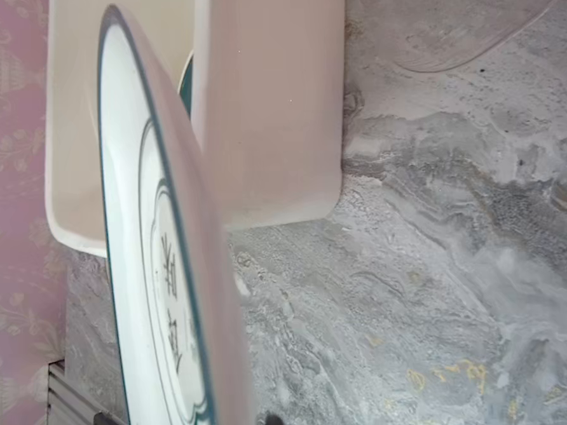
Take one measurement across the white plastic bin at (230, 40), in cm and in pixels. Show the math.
Real size ≈ 26.2 cm
Endpoints: (49, 37), (342, 43)
Size in pixels = sqrt((342 - 49)^2 + (43 - 37)^2) = 293 px
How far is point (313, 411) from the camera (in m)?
0.395
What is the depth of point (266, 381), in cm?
43.6
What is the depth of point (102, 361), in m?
0.685
